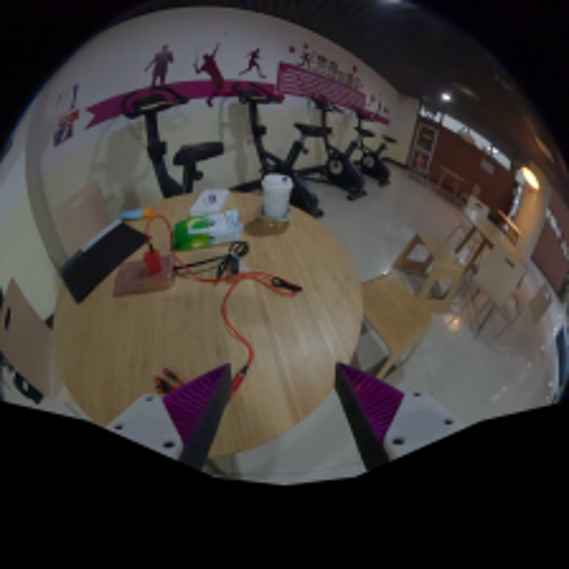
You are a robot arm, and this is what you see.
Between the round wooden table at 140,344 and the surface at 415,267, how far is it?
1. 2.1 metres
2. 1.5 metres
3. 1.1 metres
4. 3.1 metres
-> 1
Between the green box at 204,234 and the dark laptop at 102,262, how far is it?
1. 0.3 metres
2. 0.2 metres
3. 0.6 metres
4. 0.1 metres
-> 1
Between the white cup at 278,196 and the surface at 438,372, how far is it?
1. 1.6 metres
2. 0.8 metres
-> 1
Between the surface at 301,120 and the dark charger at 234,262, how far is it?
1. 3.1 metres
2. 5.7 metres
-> 1
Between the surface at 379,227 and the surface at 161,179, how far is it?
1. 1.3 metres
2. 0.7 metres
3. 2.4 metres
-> 3
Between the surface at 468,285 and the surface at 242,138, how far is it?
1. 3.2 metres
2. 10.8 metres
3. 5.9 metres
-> 1
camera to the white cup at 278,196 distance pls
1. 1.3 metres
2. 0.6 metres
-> 2
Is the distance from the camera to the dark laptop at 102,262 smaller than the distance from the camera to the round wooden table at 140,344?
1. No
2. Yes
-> 1
